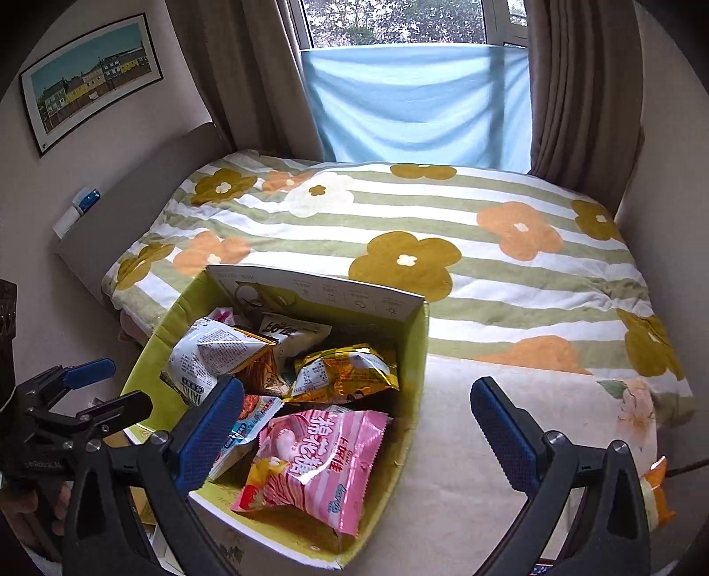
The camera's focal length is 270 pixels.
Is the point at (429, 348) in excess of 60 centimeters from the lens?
Nope
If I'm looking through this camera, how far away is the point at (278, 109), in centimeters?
About 104.8 centimeters
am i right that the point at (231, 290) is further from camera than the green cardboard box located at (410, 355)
Yep
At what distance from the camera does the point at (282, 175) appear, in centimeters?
About 106.6 centimeters
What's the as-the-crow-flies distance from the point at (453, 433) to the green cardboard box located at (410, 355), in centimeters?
About 11.9 centimeters
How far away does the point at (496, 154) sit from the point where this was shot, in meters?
About 1.016 meters
